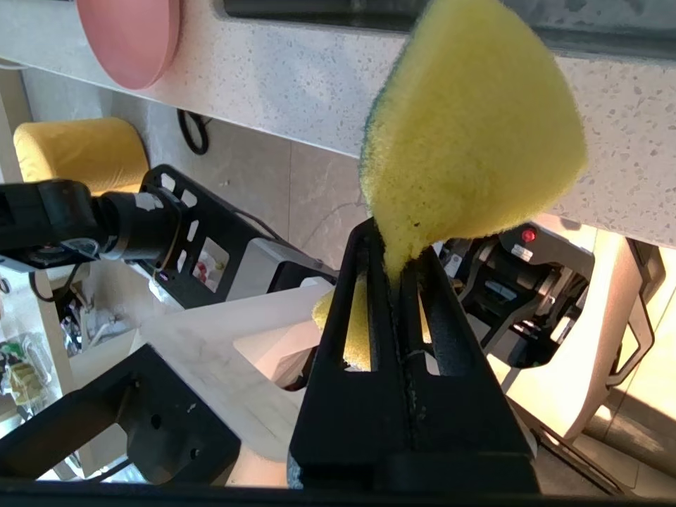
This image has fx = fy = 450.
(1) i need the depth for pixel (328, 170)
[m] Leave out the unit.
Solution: 1.56
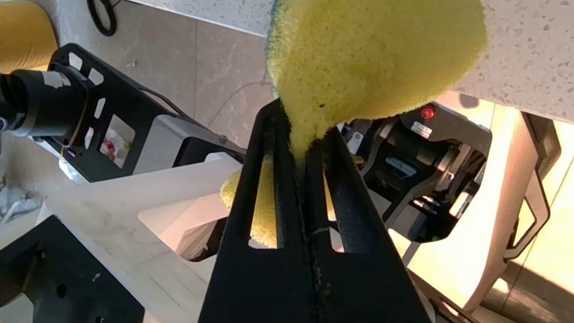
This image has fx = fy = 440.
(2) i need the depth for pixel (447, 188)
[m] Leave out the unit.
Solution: 1.11
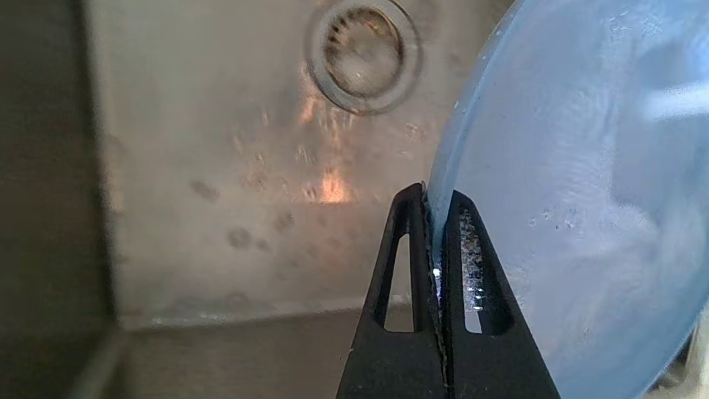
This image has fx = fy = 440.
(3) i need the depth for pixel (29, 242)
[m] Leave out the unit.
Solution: 0.27
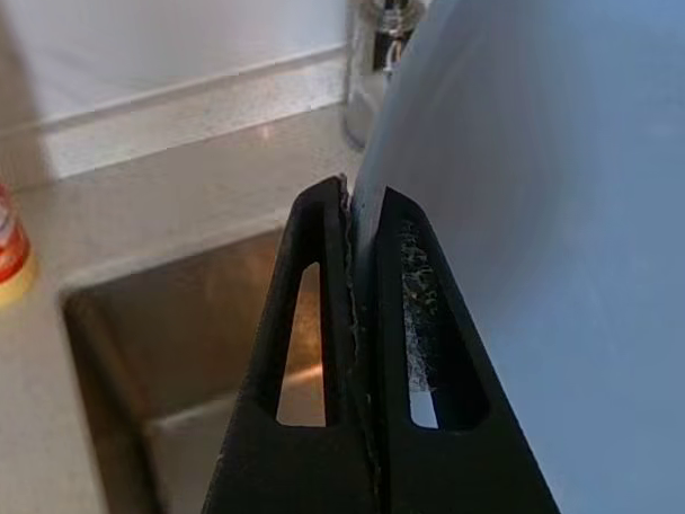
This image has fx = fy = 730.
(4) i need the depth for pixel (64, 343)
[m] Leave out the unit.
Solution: 0.43
